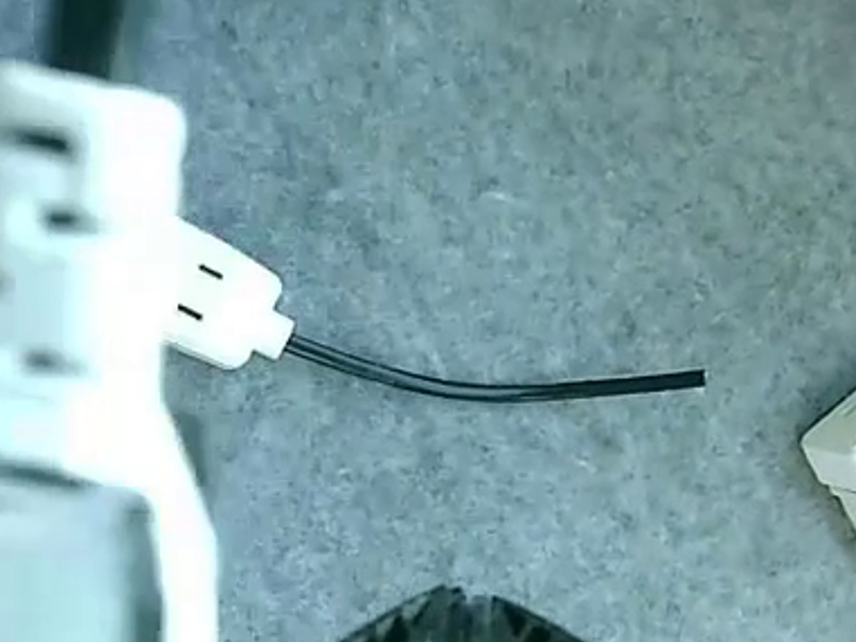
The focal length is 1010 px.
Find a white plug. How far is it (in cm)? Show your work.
Position in the image: (228, 318)
Endpoints: (201, 357), (244, 256)
Size in the image = √((244 − 201)² + (357 − 256)²) = 110 px
Real size ≈ 2.9 cm
Distance = focal length × real size ÷ size in the image = 1010 × 2.9 ÷ 110 = 26.6 cm
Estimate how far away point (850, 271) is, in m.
0.359
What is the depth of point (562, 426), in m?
0.321
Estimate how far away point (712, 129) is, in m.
0.337
